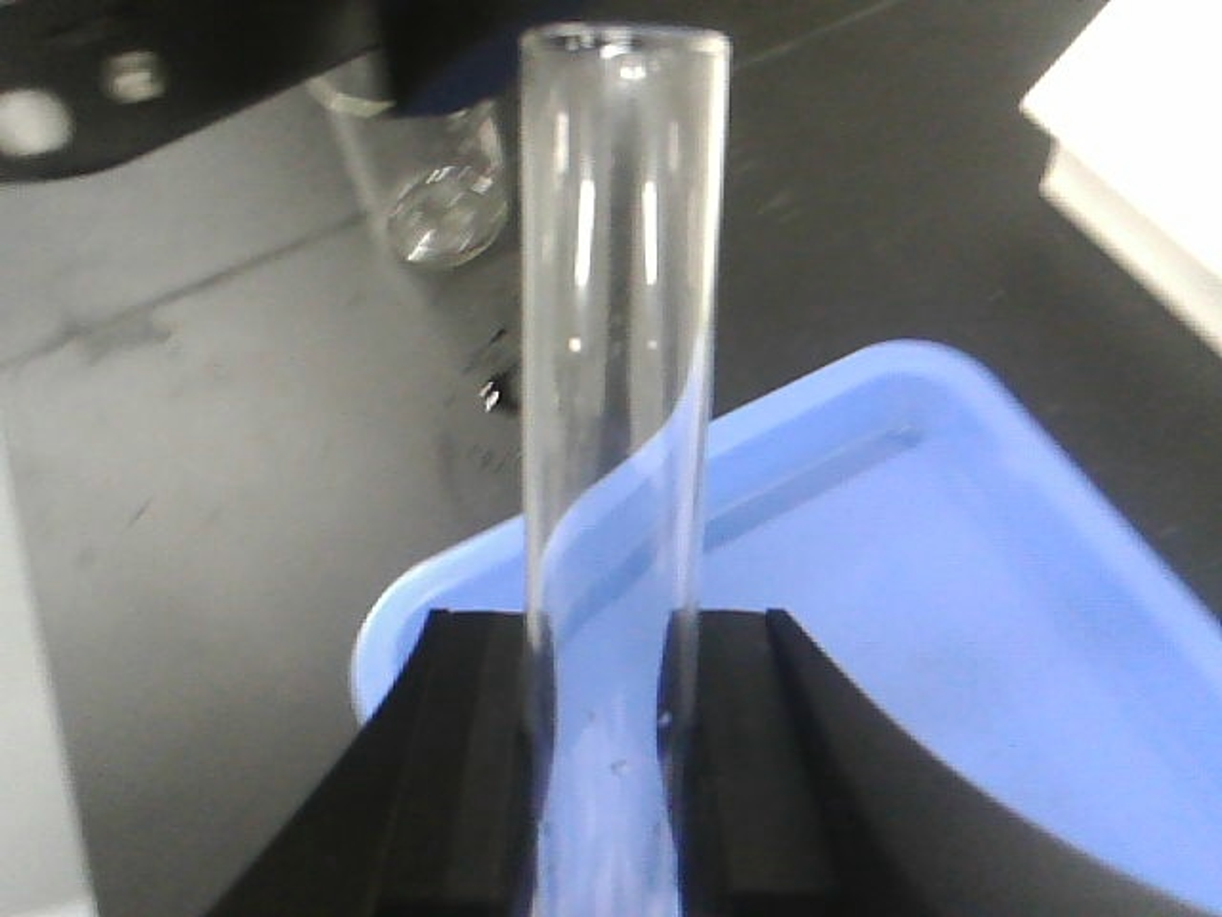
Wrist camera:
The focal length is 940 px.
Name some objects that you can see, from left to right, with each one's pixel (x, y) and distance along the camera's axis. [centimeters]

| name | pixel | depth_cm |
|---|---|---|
| clear glass cup | [432, 191] | 42.7 |
| blue plastic tray | [913, 518] | 37.4 |
| white box | [1131, 111] | 42.6 |

